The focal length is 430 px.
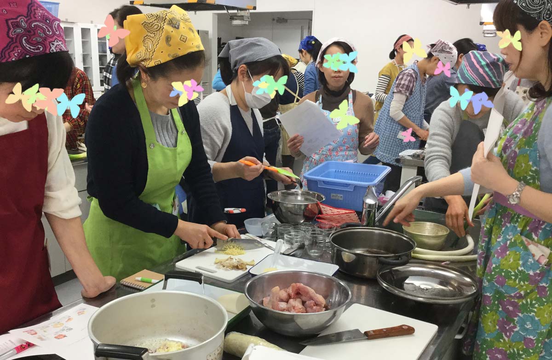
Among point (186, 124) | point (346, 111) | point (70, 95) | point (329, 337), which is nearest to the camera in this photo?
point (329, 337)

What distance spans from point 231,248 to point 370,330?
26.4 inches

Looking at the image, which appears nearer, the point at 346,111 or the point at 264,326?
the point at 264,326

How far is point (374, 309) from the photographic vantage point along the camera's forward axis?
48.0 inches

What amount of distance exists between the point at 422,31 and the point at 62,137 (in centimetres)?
653

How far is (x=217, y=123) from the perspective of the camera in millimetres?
2074

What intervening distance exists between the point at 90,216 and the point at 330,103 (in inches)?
69.0

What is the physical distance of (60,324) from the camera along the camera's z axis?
3.55ft

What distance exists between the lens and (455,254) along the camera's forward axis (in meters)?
1.63

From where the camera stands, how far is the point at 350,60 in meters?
2.83

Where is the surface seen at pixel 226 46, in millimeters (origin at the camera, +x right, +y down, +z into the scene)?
(-260, -694, 2225)

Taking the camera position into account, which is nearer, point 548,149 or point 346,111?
point 548,149

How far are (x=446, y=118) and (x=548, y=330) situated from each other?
3.71 ft

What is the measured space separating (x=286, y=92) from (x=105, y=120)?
11.6 feet

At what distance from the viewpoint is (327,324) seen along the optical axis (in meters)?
1.06

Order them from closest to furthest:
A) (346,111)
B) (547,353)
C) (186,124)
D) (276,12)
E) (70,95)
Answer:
(547,353) → (186,124) → (346,111) → (70,95) → (276,12)

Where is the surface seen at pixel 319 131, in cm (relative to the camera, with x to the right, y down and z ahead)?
(25, -28, 244)

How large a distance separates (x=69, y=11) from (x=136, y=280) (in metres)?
5.53

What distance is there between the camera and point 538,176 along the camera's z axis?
126 cm

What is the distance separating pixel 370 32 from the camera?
7.03 meters

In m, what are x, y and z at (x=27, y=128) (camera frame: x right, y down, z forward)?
(-0.69, -0.14, 1.19)

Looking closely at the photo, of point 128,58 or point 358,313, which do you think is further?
point 128,58

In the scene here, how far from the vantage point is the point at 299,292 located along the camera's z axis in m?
1.16
